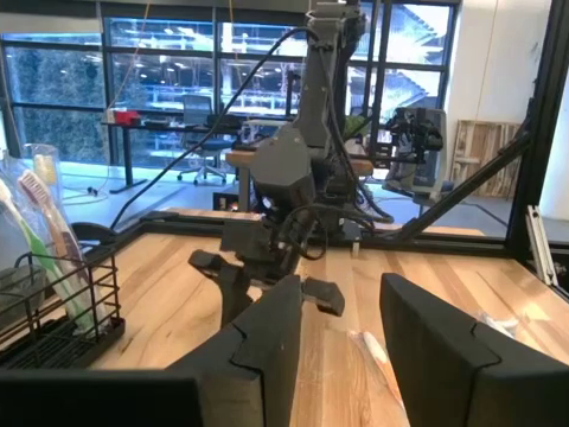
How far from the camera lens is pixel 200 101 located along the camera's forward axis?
13.481 feet

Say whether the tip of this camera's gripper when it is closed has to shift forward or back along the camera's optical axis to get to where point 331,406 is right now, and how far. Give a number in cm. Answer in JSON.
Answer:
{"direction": "forward", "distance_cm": 23.2}

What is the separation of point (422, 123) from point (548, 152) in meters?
1.293

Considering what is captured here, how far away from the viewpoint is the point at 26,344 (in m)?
0.392

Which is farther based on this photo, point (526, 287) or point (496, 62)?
point (496, 62)

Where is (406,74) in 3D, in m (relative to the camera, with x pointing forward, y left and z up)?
(4.118, -1.331, 1.522)

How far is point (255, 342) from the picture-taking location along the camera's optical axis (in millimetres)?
67

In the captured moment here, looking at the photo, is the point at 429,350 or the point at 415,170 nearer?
the point at 429,350

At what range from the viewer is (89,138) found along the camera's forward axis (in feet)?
14.337

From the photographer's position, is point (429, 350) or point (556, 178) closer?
point (429, 350)

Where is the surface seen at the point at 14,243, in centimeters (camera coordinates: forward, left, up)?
(284.7, 191.9, -21.6)

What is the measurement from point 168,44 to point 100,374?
4606 millimetres

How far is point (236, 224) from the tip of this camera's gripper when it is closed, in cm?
29.0

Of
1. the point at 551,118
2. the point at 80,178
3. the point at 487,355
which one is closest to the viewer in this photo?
the point at 487,355

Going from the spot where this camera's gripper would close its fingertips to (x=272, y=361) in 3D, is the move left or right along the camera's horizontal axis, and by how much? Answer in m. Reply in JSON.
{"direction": "left", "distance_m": 0.019}

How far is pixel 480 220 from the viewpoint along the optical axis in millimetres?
3309

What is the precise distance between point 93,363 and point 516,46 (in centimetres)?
484.3

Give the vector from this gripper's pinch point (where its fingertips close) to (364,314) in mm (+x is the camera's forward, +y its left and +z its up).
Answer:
(388, -88, -113)

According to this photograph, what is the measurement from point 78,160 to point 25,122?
2.248ft

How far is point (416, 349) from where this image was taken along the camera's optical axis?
79 millimetres

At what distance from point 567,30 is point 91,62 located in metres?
4.576

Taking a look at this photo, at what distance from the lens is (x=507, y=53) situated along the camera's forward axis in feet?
12.988

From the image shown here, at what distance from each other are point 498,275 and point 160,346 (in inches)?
21.30

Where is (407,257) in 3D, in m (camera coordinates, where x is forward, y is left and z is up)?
(0.695, -0.227, -0.082)

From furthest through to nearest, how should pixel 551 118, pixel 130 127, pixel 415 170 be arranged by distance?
pixel 130 127 > pixel 415 170 > pixel 551 118

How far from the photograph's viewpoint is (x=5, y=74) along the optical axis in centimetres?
413.4

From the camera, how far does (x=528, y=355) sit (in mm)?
60
